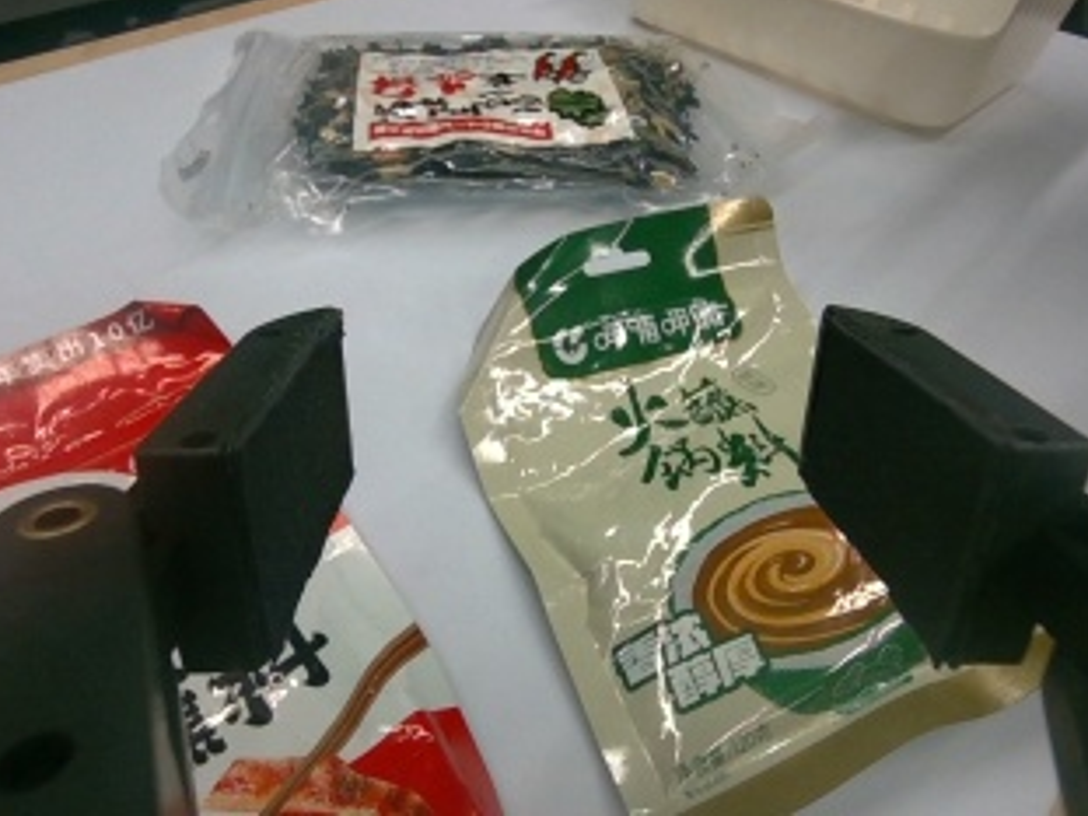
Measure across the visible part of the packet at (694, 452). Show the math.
Physical size ≈ 17.0 cm
Edge pixels: (584, 232), (853, 770)
Apparent size = √((853 − 584)² + (770 − 232)²) = 602 px
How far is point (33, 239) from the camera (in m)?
0.294
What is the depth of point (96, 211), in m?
0.309
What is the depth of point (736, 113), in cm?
36.3
